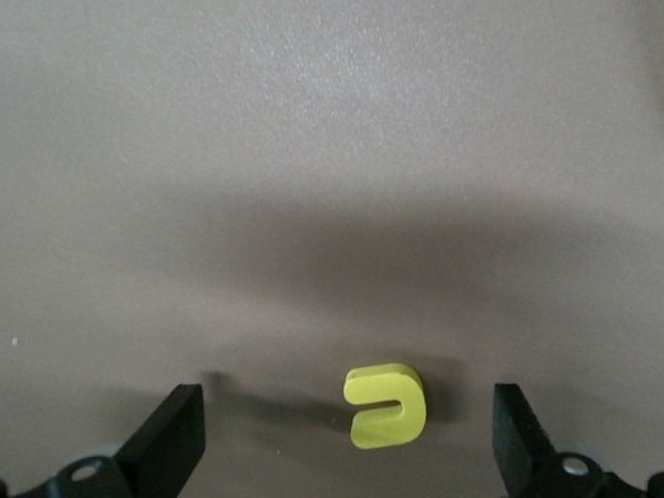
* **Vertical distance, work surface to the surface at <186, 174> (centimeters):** 0
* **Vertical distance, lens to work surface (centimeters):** 15
